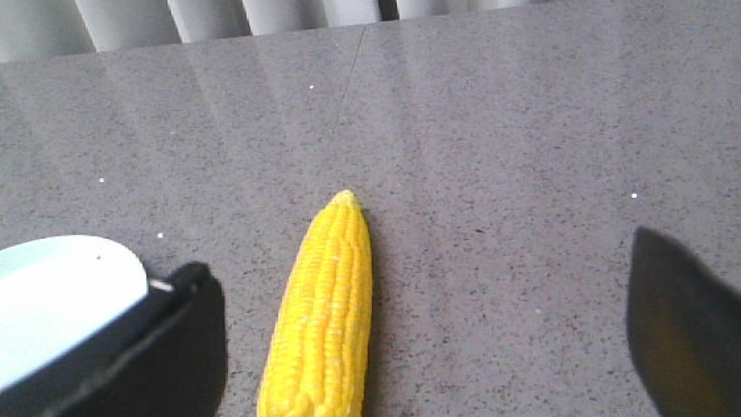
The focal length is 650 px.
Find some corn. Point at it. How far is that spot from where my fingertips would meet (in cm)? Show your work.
Where the fingertips would meet: pixel (434, 304), depth ≈ 11.7 cm
Corn: pixel (311, 385), depth ≈ 29.2 cm
Ahead = object depth - fingertip depth = 29.2 - 11.7 = 17.5 cm
Right of the fingertips ≈ -5.1 cm
Down from the fingertips ≈ 8.4 cm
Distance = sqrt(ahead^2 + right^2 + down^2) = sqrt(17.5^2 + (-5.1)^2 + 8.4^2) = 20.1 cm
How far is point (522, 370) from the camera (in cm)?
34.0
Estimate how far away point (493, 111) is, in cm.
55.1
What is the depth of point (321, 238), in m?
0.38
